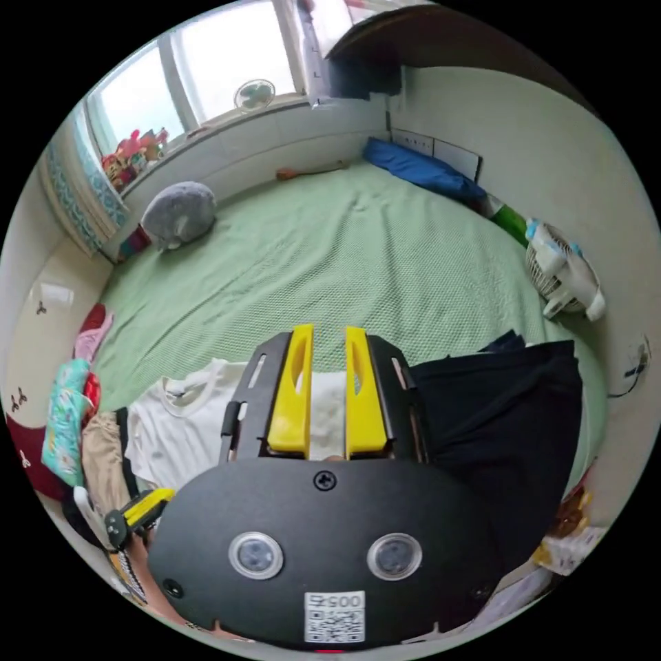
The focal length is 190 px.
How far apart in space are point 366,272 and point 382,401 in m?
0.35

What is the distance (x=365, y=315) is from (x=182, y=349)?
0.43 metres

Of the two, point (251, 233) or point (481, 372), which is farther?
point (251, 233)

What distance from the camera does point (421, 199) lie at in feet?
1.70

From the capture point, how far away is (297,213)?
1.903ft

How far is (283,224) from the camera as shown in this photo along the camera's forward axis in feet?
1.84

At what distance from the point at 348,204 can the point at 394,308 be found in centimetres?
43.6

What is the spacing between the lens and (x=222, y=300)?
0.44 m

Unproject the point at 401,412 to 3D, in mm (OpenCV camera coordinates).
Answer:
(27, 31, 68)

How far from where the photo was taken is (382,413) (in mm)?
69

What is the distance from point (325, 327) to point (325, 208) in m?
0.46

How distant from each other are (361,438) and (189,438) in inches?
15.26

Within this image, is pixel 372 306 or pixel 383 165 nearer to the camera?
pixel 372 306

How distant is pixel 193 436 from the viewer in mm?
272

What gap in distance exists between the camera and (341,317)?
0.34 meters

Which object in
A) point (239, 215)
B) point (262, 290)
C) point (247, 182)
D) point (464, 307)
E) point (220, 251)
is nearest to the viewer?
point (464, 307)

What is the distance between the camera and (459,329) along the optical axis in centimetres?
29.1

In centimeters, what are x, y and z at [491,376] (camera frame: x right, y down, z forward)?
(17.1, 4.8, 16.1)

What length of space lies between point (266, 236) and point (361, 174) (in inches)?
21.87

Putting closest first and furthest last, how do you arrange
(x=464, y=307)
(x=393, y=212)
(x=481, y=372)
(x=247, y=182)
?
(x=481, y=372) → (x=464, y=307) → (x=393, y=212) → (x=247, y=182)

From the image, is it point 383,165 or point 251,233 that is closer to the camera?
point 251,233

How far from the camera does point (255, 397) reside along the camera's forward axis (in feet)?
0.24

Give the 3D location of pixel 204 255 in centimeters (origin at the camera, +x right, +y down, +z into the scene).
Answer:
(-47.4, -28.7, 58.6)
